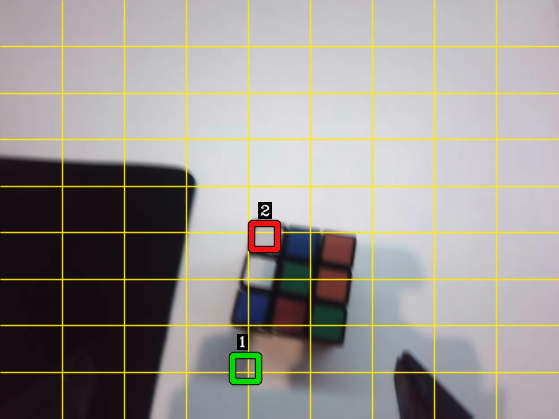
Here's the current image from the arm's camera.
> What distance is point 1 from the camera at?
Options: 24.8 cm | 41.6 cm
24.8 cm
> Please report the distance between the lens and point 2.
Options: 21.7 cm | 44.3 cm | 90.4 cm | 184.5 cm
21.7 cm
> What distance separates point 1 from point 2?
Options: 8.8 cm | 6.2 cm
8.8 cm
